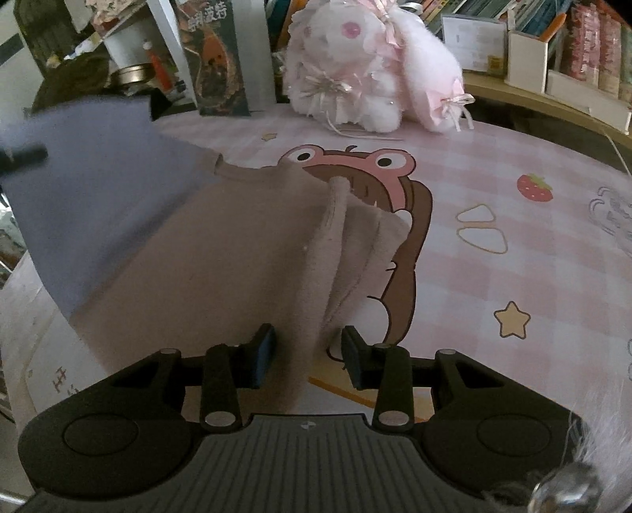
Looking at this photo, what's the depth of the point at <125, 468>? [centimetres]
Roughly 3.6 centimetres
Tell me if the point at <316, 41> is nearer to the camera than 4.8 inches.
No
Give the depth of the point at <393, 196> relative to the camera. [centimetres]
Roughly 22.4 centimetres
